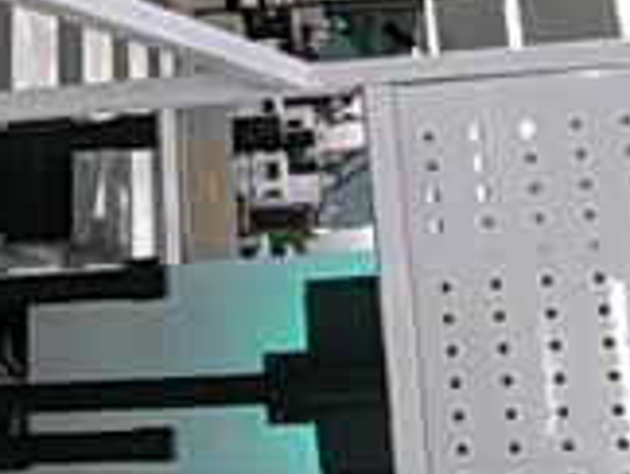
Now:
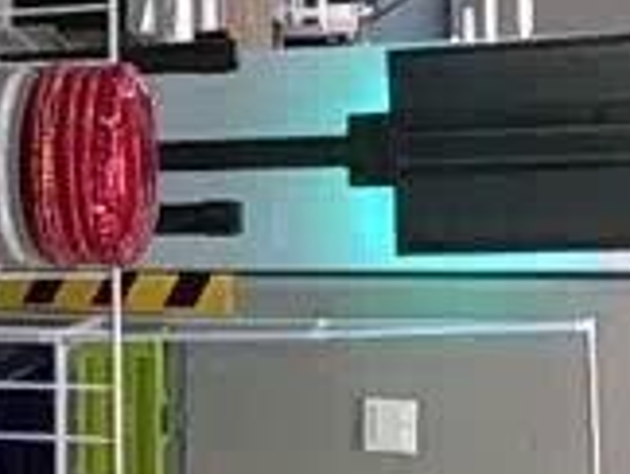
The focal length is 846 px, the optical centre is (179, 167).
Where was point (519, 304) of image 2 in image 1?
out of view
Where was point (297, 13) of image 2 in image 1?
[260, 186]
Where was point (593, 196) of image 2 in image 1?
hidden
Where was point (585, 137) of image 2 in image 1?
hidden
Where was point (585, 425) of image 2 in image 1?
out of view
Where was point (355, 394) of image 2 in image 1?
out of view
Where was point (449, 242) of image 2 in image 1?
out of view
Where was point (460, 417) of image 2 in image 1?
out of view
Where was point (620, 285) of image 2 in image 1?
out of view
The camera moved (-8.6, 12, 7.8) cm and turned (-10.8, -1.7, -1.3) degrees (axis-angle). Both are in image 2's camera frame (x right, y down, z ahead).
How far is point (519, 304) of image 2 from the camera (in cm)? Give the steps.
In image 1: out of view, so can't triangulate
Depth by eye: about 186.9 cm
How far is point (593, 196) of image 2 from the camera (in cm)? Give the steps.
In image 1: hidden, so can't triangulate
Depth by eye: about 121.8 cm
